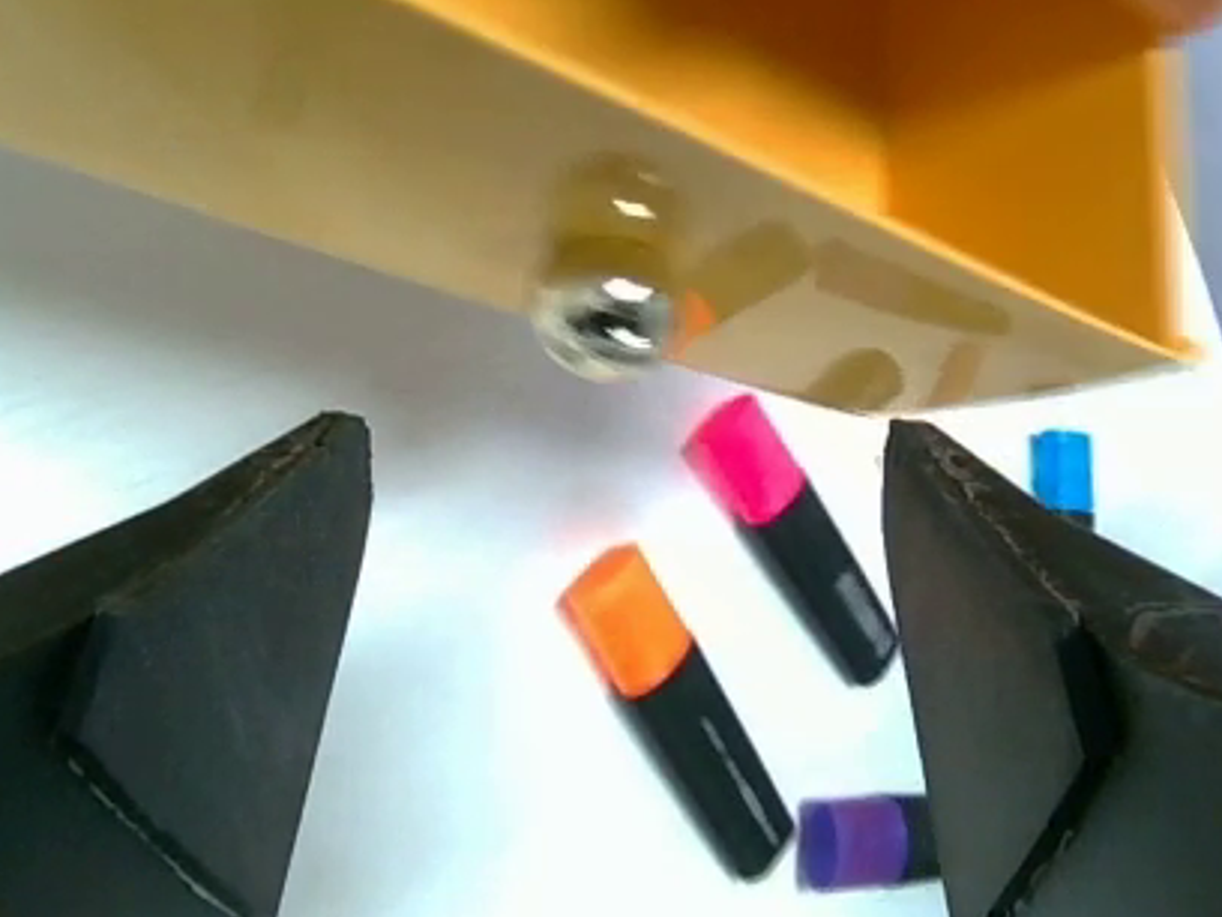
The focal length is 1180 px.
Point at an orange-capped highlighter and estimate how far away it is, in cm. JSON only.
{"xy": [615, 606], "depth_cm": 31.9}
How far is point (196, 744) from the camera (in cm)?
9.7
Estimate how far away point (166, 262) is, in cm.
27.3
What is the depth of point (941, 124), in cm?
27.7
